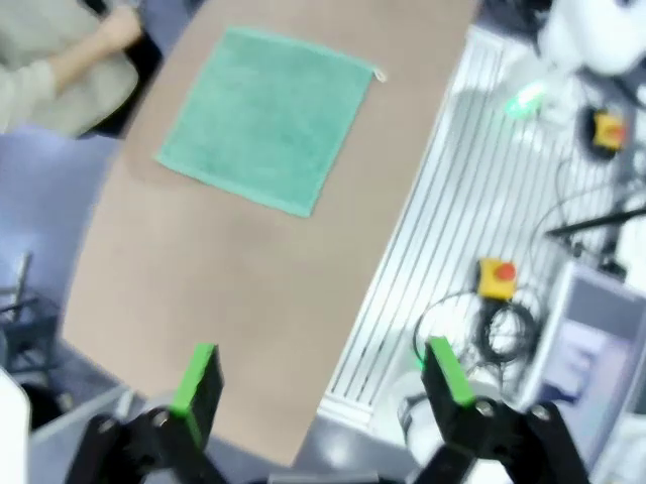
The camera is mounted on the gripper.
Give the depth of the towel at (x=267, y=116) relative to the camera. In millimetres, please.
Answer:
The camera is 677 mm from the towel at (x=267, y=116).
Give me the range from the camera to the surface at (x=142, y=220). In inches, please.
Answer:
Its depth is about 27.0 in.
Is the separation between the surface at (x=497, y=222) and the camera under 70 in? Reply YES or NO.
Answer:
YES
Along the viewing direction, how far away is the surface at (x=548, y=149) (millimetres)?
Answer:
The surface at (x=548, y=149) sits about 770 mm away.
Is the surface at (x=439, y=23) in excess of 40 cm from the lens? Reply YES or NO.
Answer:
YES
